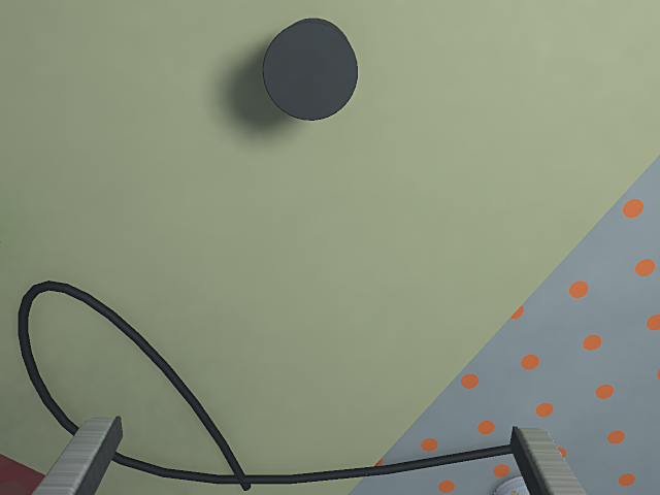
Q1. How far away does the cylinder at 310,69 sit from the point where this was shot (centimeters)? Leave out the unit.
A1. 28.3

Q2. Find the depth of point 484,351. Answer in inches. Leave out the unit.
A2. 16.9

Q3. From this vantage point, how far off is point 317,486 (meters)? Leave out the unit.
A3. 0.474

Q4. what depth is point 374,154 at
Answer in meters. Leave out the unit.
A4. 0.371

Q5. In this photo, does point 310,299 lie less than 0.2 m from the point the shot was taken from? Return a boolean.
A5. False

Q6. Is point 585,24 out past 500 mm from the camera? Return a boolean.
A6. False

